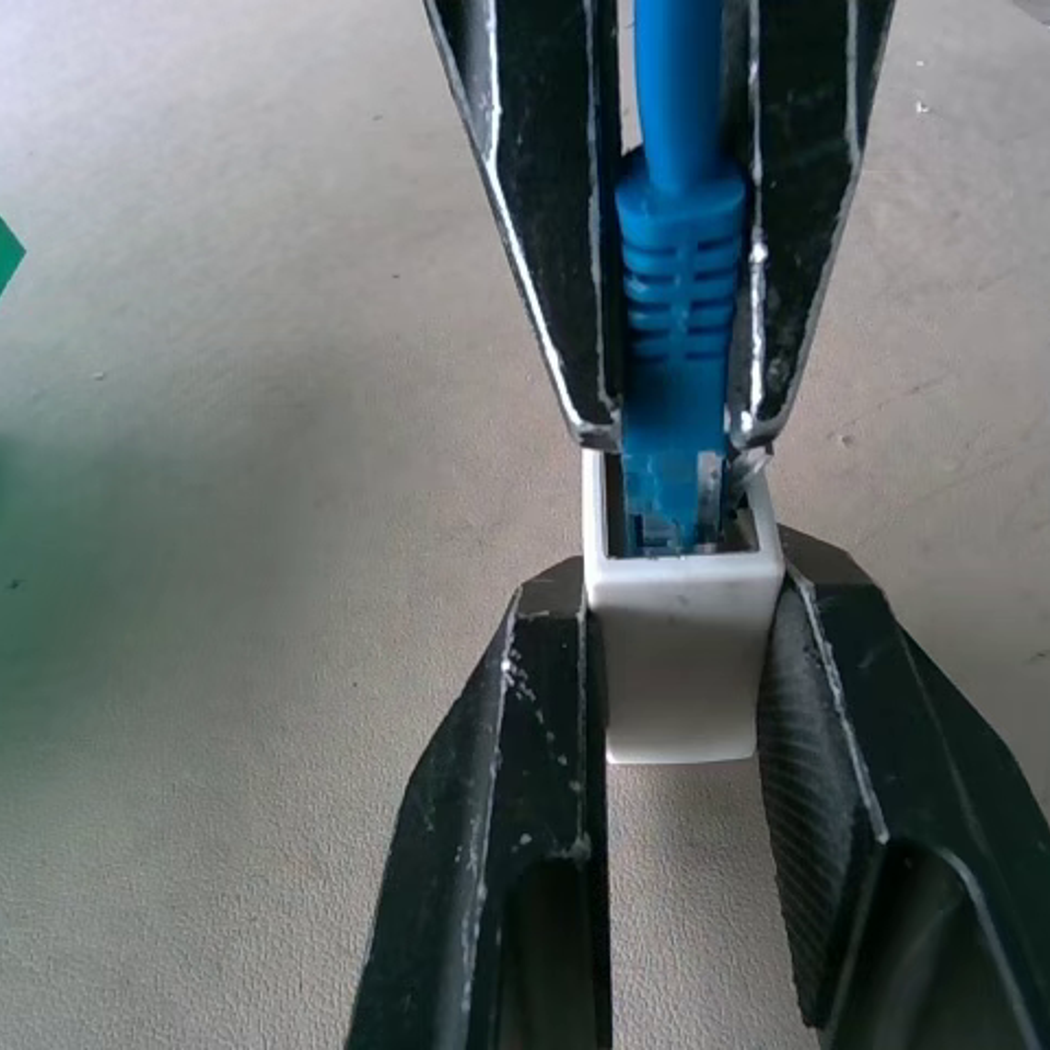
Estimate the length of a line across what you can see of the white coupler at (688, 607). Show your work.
True size ~ 1.7 cm
Endpoints: (589, 607), (773, 607)
Size in the image = 773 - 589 = 184 px
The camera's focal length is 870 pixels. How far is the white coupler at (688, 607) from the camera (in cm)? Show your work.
Distance from the camera = focal length * true size / size in the image = 870 * 1.7 / 184 = 8.0 cm
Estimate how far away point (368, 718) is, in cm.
11.0
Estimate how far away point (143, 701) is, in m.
0.116
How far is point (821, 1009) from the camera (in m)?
0.067
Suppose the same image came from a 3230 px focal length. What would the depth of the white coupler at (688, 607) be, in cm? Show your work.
Distance from the camera = focal length * true size / size in the image = 3230 * 1.7 / 184 = 29.8 cm
